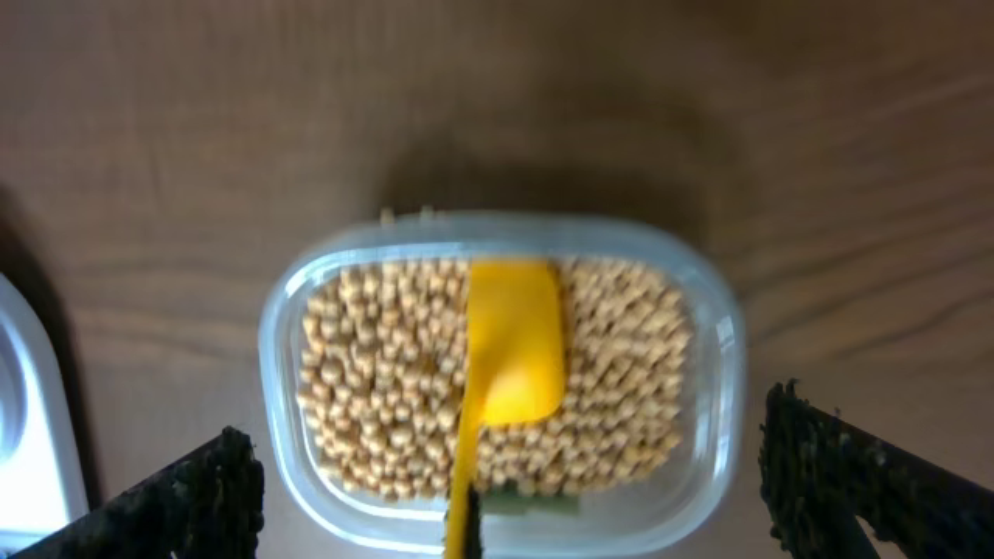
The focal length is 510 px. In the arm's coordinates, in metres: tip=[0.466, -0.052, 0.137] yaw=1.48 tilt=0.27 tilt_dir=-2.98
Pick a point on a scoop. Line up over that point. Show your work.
Scoop: pixel (516, 374)
Going straight down, the gripper lands at: (507, 347)
Gap right in the image ≈ 0.003 m
Gap up in the image ≈ -0.009 m
Image right, in the arm's axes = (cos(yaw), sin(yaw)) = (cos(1.48), sin(1.48)) = (0.091, 0.996)
Image up, in the arm's axes = (-sin(yaw), cos(yaw)) = (-0.996, 0.091)
Move = gap right × image right + gap up × image up = 0.003 × (0.091, 0.996) + (-0.009) × (-0.996, 0.091) = (0.009, 0.002) m
New position = tip + move = (0.466, -0.052) + (0.009, 0.002) = (0.475, -0.050) m
Distance to move = √(0.009² + 0.002²) = 0.009 m
Already lined up (within 0.02 m)? 0.009 < 0.02, so yes
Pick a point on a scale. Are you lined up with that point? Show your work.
Scale: pixel (42, 489)
Going straight down, the gripper lands at: (507, 347)
Gap right in the image ≈ -0.243 m
Gap up in the image ≈ -0.102 m
Image right, in the arm's axes = (cos(yaw), sin(yaw)) = (cos(1.48), sin(1.48)) = (0.091, 0.996)
Image up, in the arm's axes = (-sin(yaw), cos(yaw)) = (-0.996, 0.091)
Move = gap right × image right + gap up × image up = -0.243 × (0.091, 0.996) + (-0.102) × (-0.996, 0.091) = (0.079, -0.251) m
New position = tip + move = (0.466, -0.052) + (0.079, -0.251) = (0.545, -0.303) m
Distance to move = √(0.079² + (-0.251)²) = 0.263 m
Lined up (within 0.02 m)? 0.263 ≥ 0.02, so no
